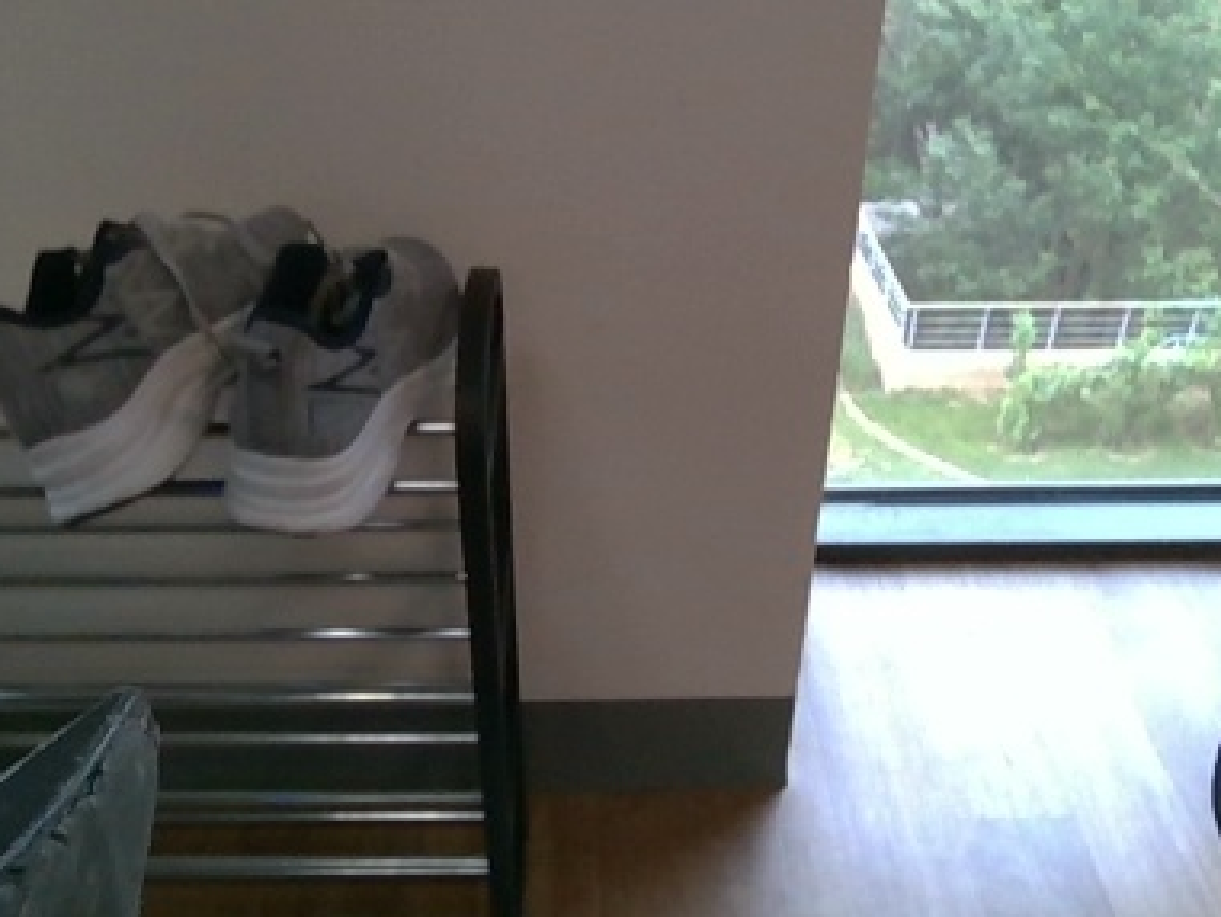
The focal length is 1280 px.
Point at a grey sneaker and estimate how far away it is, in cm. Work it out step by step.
Location: (350, 338)
Endpoints: (321, 530), (361, 254)
Size in pixels = √((361 − 321)² + (530 − 254)²) = 279 px
Real size ≈ 14.0 cm
Depth = focal length × real size ÷ size in pixels = 1280 × 14.0 ÷ 279 = 64.2 cm
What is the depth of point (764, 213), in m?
0.711
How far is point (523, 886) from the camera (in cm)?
100.3
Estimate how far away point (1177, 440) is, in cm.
136.7
